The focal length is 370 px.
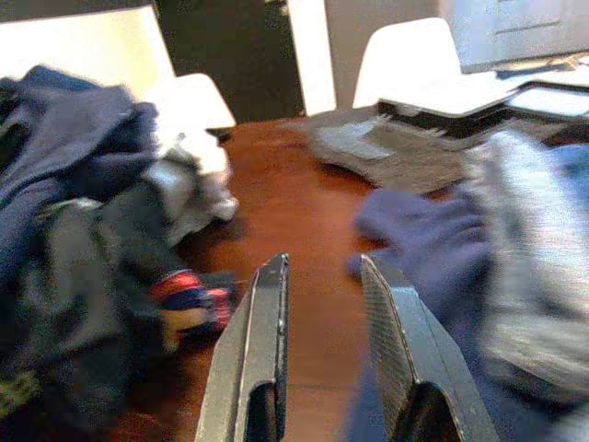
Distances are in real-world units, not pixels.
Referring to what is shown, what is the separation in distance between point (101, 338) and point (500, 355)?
16.3 cm

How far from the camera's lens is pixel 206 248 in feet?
1.115

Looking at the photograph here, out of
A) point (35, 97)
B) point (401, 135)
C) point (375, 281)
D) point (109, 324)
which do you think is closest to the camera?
point (375, 281)

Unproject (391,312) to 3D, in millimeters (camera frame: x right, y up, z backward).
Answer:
(21, -21, -81)

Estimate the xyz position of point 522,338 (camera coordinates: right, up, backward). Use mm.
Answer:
(82, -44, -133)

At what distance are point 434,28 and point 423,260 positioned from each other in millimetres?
1048

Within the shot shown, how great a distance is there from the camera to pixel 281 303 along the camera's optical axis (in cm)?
8.2

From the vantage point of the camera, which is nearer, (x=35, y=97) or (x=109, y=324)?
(x=109, y=324)

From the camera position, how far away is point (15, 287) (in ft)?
0.500

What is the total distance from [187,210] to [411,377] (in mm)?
302

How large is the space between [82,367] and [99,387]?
0.54 inches

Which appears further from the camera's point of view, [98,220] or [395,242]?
[395,242]

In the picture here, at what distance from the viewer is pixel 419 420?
7.0cm

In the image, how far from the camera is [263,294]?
0.084m

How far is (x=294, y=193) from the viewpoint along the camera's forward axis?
1.334 ft

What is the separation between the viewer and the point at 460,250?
0.191 meters

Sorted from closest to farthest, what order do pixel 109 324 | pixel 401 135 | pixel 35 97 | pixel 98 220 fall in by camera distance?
pixel 109 324 < pixel 98 220 < pixel 35 97 < pixel 401 135

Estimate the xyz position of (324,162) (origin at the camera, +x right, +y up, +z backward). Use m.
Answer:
(0.037, 0.066, -0.460)

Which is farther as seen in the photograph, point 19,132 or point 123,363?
point 19,132

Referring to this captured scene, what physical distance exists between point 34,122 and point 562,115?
495 mm

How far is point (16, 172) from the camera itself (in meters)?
0.201

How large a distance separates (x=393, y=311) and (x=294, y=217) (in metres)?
0.282

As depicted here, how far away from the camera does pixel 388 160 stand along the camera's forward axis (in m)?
0.401
